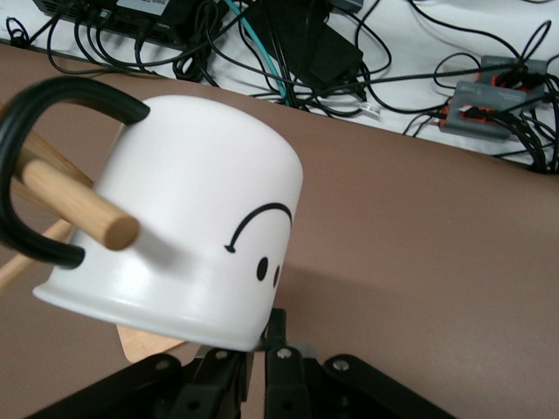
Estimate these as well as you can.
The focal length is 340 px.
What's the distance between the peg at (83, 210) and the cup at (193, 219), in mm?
34 mm
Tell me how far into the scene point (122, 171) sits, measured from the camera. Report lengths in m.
0.114 m
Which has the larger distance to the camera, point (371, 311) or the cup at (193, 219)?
point (371, 311)
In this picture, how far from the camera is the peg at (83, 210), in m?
0.084 m
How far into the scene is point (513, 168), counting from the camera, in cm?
45.7 cm
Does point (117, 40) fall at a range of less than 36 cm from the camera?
no
